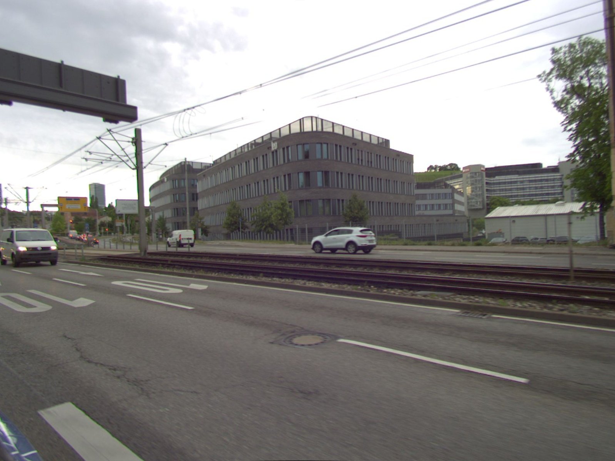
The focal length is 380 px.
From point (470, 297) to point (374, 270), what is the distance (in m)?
5.87

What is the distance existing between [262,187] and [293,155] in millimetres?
8388

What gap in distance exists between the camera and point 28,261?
19.8 meters

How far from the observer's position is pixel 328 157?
51.3 metres

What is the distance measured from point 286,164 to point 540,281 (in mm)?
44899

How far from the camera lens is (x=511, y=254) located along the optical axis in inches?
802

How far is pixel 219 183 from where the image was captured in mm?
70112

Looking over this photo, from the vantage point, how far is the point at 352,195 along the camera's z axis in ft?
179

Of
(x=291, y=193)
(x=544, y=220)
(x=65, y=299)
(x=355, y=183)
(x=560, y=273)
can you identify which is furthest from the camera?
(x=544, y=220)

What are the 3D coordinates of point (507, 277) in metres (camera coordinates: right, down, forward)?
(5.34, 1.23, 10.34)

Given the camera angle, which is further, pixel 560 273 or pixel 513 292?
pixel 560 273

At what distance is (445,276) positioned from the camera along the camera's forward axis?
1040 cm

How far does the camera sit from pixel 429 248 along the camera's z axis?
26096 mm

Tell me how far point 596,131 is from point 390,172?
31465 millimetres

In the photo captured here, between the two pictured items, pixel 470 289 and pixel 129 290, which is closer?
pixel 470 289

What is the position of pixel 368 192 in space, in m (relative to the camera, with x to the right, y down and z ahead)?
(9.09, -5.54, 57.76)

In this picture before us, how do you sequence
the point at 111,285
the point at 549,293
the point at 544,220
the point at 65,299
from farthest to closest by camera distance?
the point at 544,220, the point at 111,285, the point at 65,299, the point at 549,293

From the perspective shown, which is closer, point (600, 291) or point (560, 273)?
point (600, 291)

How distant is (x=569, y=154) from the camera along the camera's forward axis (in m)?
37.9

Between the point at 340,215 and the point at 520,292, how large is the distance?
42519 mm

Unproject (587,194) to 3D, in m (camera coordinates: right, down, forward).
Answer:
(25.92, -3.29, 35.92)

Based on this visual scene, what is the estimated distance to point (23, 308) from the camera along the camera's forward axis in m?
7.92

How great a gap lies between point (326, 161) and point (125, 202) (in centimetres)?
3981
